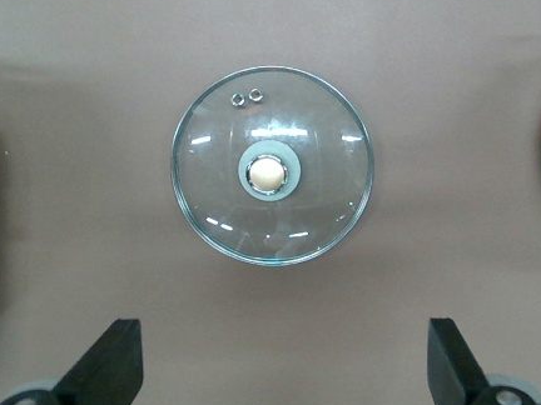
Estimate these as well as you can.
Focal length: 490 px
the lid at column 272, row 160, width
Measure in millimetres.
Approx. 238mm

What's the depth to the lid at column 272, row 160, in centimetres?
Approx. 52cm

